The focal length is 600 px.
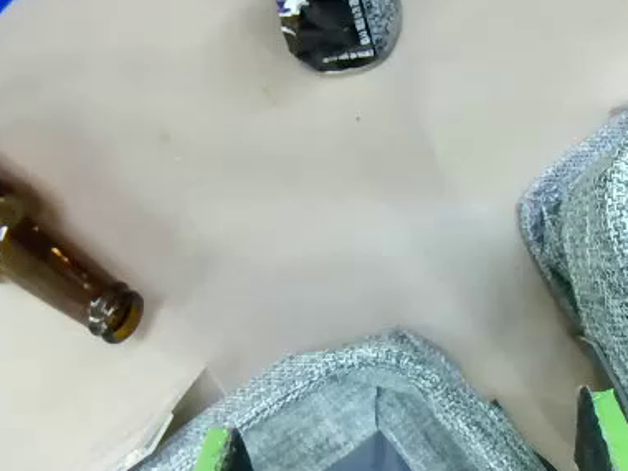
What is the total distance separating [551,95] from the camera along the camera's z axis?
242 millimetres

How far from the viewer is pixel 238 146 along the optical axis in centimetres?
27.7

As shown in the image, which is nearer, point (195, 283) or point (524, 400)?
point (524, 400)

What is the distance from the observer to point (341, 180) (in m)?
0.261

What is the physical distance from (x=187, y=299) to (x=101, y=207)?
6.9 cm

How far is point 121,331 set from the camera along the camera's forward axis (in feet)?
0.828

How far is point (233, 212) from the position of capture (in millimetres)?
273

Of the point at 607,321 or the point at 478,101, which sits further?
the point at 478,101

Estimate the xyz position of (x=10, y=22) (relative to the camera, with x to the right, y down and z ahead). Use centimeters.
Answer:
(-19.8, -13.7, 33.7)

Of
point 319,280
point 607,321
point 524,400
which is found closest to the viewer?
point 607,321

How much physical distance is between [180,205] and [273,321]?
2.82 inches

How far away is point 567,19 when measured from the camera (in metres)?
0.245

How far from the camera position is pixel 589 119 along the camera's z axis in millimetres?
236

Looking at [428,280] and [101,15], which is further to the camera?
[101,15]

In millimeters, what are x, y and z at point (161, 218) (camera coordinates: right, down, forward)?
(-74, -8, 282)

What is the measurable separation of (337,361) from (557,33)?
0.178 m

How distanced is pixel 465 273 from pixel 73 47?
0.815 feet

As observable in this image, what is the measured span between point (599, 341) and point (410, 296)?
0.093m

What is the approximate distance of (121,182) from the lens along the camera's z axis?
11.49 inches

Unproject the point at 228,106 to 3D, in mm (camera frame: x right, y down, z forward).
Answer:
(-41, -62, 282)

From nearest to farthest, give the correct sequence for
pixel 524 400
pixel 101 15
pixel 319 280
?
1. pixel 524 400
2. pixel 319 280
3. pixel 101 15

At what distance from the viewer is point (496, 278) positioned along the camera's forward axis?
0.780ft

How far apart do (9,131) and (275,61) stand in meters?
0.168
